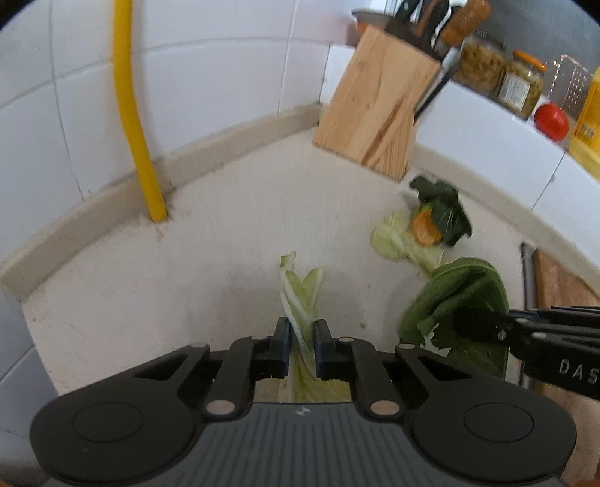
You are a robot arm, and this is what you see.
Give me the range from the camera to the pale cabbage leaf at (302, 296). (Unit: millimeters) 156 mm from the camera.
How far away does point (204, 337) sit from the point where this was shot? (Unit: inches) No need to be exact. Around 7 in.
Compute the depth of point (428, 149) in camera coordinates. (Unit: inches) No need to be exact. It's 16 in away.
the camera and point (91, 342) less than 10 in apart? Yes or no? Yes.
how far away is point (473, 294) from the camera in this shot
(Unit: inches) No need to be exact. Maybe 6 in.
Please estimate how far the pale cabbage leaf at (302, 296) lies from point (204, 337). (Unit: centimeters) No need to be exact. approx 9 cm
